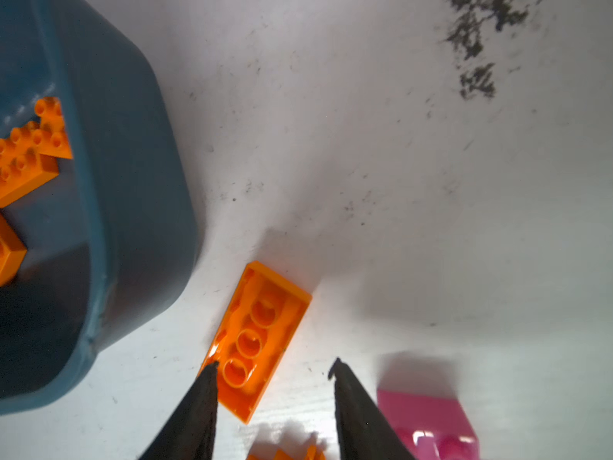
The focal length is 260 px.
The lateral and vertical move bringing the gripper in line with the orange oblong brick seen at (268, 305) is 2mm to the left and 8mm up.
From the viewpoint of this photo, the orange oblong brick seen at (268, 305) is 114mm away.
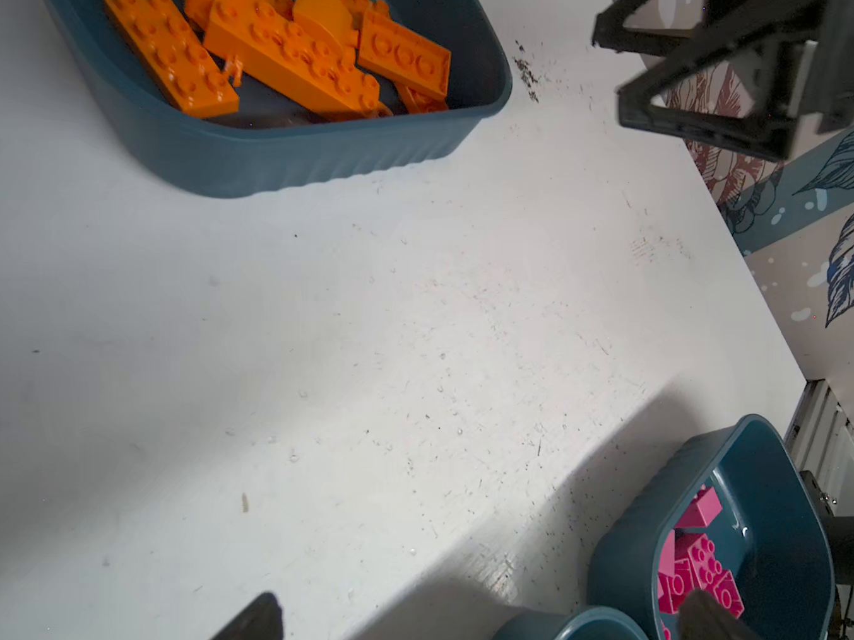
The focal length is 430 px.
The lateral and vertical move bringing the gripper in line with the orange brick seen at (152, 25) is 170mm to the left and 138mm up.
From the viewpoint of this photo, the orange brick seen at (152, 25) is 224mm away.
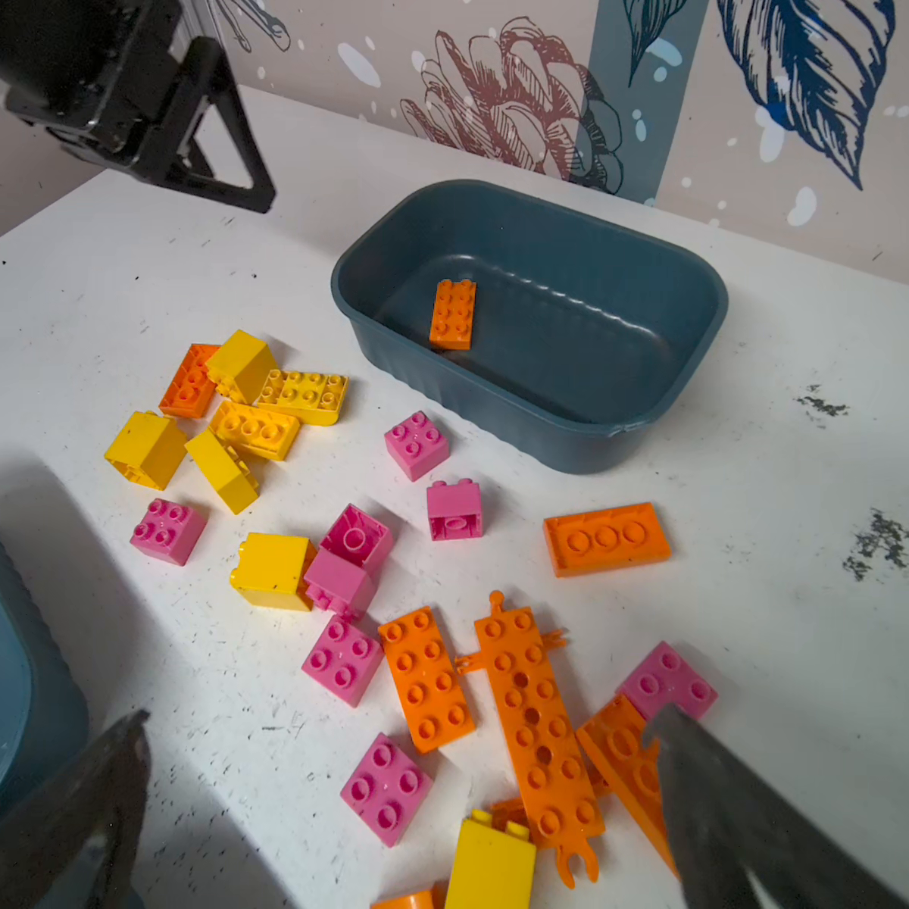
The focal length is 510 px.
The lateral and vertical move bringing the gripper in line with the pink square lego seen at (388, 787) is 6mm to the left and 153mm down.
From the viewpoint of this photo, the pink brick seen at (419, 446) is 335mm away.
